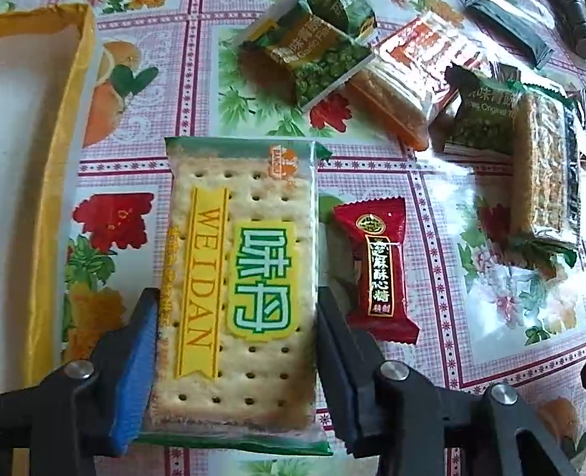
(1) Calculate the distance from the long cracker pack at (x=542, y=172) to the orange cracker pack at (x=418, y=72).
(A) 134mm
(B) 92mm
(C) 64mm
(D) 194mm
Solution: B
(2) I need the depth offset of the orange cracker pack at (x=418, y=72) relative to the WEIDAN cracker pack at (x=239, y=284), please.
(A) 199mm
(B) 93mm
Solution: B
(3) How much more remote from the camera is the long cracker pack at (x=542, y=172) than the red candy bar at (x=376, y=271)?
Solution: 25mm
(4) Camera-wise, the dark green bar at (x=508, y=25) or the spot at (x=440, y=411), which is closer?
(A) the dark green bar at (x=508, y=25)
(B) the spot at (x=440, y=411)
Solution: B
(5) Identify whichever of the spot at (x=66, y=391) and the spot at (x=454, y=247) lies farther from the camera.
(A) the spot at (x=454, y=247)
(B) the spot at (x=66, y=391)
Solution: A
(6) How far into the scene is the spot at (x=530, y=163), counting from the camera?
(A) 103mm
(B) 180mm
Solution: B
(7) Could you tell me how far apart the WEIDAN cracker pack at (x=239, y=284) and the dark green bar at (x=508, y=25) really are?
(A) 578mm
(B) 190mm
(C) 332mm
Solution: C
